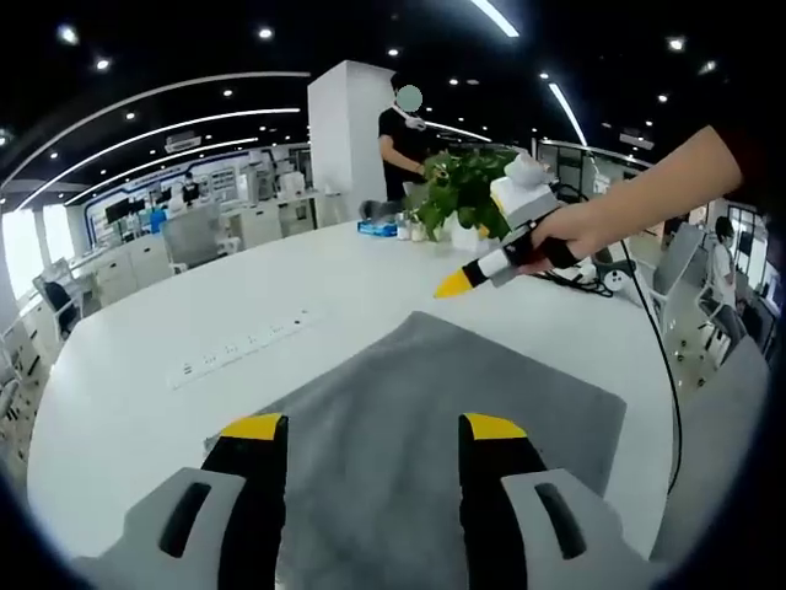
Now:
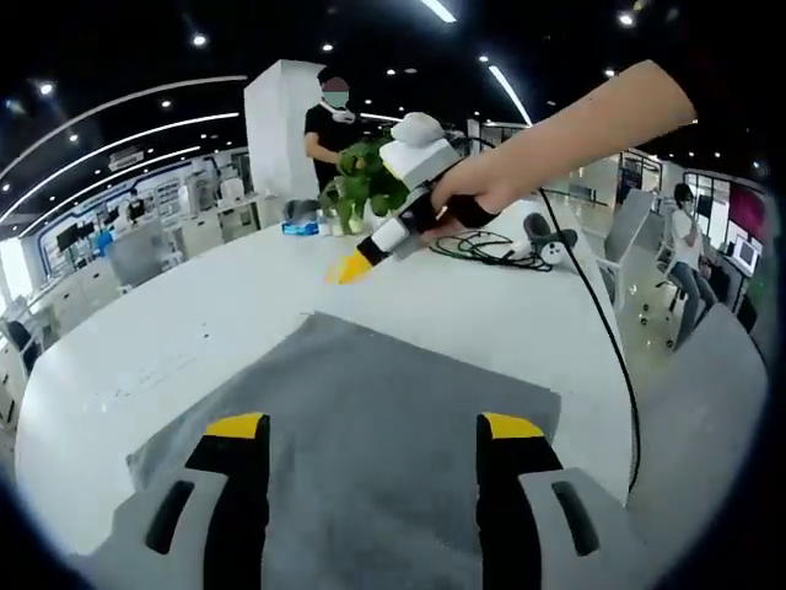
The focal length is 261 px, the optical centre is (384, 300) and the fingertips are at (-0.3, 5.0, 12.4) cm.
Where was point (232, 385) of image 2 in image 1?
[343, 373]
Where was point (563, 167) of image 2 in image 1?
[641, 224]
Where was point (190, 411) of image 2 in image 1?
[289, 398]
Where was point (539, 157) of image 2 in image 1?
[623, 214]
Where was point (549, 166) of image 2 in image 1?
[630, 223]
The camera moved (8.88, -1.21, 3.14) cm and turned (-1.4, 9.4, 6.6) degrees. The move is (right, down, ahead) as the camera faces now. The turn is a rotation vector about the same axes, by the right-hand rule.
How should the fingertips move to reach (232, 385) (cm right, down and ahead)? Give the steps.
Same point in image 1: (343, 373)
Lens distortion: too large to triangulate
Depth by eye ≈ 26.6 cm
Right of the camera ≈ -18.5 cm
Down from the camera ≈ 10.3 cm
Offset = (right, down, depth) - fingertips = (-18.5, 10.3, 26.6) - (-0.3, 5.0, 12.4) = (-18.2, 5.3, 14.2) cm
Is that point where the fingertips would close? no
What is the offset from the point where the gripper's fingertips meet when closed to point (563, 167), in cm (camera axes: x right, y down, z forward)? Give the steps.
Same point in image 1: (641, 224)
Lens distortion: too large to triangulate
Depth by eye ≈ 17.0 cm
Right of the camera ≈ 16.0 cm
Down from the camera ≈ -11.9 cm
Offset = (right, down, depth) - fingertips = (16.0, -11.9, 17.0) - (-0.3, 5.0, 12.4) = (16.3, -16.9, 4.6) cm
Is that point where the fingertips would close? no
